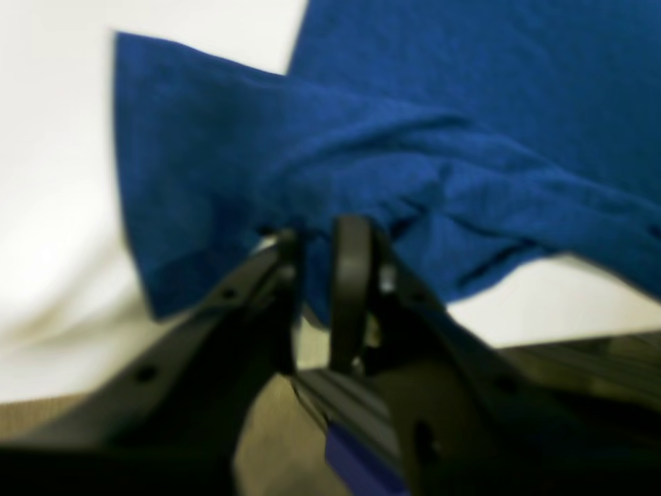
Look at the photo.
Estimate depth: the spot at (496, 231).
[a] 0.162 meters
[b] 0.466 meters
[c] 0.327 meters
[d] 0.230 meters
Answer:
d
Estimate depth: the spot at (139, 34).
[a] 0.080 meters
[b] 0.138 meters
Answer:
b
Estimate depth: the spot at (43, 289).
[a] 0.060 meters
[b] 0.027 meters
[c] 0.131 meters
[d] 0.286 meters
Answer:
c
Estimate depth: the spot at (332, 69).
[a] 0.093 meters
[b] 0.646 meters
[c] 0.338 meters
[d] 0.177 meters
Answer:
d
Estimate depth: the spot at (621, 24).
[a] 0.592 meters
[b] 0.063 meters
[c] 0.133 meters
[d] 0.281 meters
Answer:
d
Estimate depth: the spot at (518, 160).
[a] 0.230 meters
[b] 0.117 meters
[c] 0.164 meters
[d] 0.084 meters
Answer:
a
